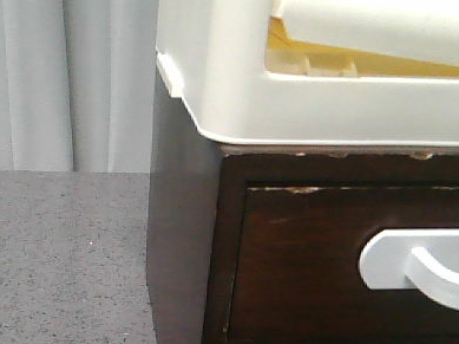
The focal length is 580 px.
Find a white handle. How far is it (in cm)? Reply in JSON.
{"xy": [445, 273], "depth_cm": 24.2}
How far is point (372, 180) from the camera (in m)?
0.245
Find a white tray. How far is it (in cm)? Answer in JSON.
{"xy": [244, 78], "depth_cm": 22.9}
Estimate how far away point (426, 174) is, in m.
0.246
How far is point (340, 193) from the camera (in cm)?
24.6
